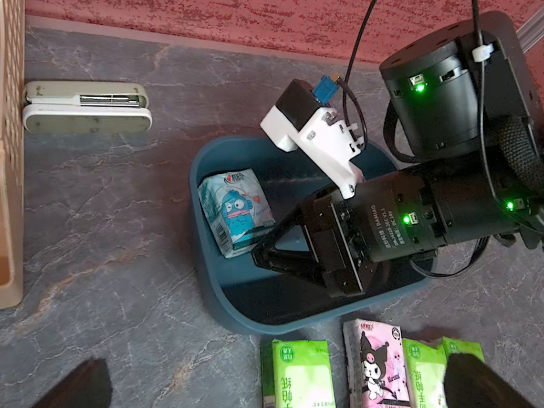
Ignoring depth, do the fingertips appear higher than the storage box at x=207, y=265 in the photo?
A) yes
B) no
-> B)
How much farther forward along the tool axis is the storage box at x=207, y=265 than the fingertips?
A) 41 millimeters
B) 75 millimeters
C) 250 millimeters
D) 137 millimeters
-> D)
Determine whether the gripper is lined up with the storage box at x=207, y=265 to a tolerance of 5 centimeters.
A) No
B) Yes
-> A)
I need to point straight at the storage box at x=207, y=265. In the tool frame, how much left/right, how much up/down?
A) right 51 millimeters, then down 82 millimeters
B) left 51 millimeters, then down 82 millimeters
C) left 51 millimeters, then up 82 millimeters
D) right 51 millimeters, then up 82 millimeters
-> B)
